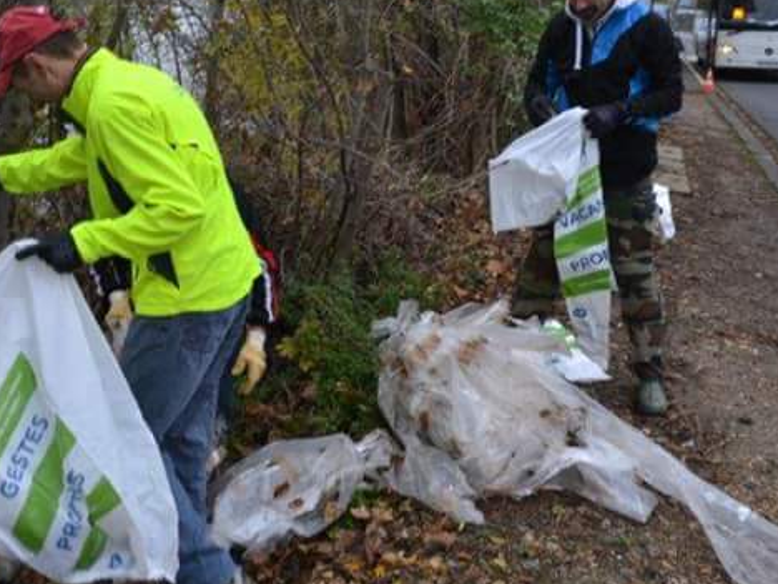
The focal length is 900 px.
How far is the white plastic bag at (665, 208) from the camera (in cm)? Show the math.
Opposite edges: (658, 182), (667, 241)
True size ≈ 34.1 cm
Size in pixels = √((667 − 658)² + (241 − 182)²) = 60 px
Distance = focal length × true size / size in pixels = 900 × 34.1 / 60 = 511.5 cm
